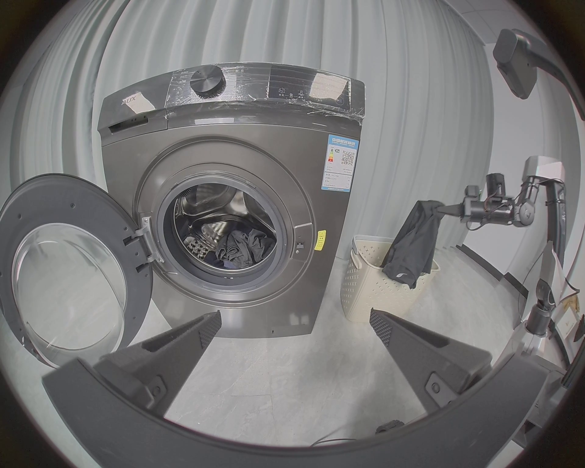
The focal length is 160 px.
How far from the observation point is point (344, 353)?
1.775ft

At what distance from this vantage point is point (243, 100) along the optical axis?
0.692 feet

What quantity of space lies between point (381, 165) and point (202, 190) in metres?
1.000

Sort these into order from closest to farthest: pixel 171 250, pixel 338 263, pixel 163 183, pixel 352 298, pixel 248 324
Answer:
pixel 163 183, pixel 171 250, pixel 248 324, pixel 352 298, pixel 338 263

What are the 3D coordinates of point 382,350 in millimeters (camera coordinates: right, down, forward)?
(402, 512, 540)

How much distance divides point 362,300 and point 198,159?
72.0 cm

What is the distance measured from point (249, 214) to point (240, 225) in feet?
0.207

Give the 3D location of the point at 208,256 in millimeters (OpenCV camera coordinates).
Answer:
(-330, 88, 582)

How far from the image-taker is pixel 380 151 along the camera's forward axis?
828mm

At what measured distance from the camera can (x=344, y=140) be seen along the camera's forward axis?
27.1cm

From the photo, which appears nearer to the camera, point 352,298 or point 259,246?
point 259,246

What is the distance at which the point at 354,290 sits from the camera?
62.4 centimetres

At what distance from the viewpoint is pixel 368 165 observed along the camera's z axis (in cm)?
81.7

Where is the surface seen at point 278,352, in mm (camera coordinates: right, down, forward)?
(-53, 471, 536)

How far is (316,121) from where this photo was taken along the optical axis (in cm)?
24.8

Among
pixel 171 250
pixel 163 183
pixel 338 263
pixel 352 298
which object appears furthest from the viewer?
pixel 338 263

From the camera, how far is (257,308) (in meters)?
0.472

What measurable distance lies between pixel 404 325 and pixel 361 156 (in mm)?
959

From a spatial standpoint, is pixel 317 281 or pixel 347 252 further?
pixel 347 252

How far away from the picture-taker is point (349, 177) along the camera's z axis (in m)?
0.310

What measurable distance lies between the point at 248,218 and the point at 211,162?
371mm

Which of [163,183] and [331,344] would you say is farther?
[331,344]

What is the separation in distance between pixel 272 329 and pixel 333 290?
0.448 metres
